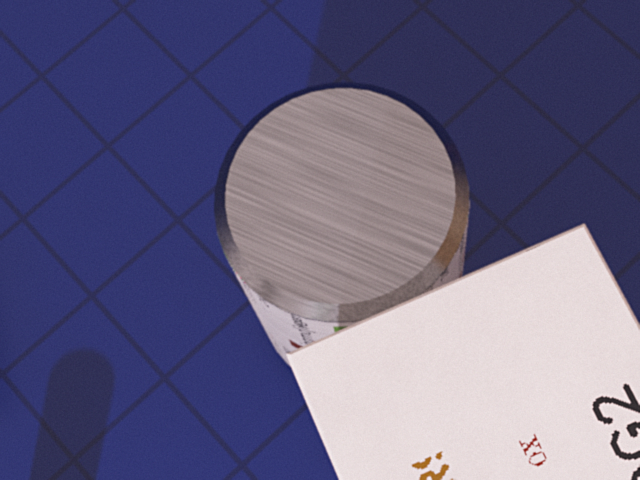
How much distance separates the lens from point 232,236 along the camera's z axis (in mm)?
327

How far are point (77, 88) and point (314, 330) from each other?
19.0cm

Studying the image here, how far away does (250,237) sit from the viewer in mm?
326

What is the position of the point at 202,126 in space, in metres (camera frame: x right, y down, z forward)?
(-0.047, -0.045, 0.460)

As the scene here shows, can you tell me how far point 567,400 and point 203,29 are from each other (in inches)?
11.18

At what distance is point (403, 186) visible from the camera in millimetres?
327

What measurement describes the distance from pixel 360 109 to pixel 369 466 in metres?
0.131

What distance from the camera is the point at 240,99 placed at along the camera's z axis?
46.3 centimetres

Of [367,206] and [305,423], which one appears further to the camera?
[305,423]

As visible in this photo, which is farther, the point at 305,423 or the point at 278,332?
the point at 305,423

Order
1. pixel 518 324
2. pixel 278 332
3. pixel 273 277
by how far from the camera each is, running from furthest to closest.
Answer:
1. pixel 278 332
2. pixel 273 277
3. pixel 518 324

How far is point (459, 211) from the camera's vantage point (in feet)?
1.065

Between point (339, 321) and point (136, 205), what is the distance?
157 mm

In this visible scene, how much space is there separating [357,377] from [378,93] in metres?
0.119

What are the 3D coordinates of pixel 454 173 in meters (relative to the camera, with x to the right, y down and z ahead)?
(0.038, -0.019, 0.327)

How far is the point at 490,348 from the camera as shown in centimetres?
24.2

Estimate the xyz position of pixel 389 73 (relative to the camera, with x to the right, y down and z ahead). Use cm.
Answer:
(2.8, -6.7, 46.1)

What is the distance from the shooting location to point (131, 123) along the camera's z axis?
1.520ft

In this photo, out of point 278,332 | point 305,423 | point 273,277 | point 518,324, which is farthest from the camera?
point 305,423

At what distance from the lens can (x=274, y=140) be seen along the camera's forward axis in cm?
33.5

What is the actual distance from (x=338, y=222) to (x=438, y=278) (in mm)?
32

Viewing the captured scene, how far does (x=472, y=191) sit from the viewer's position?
17.38 inches
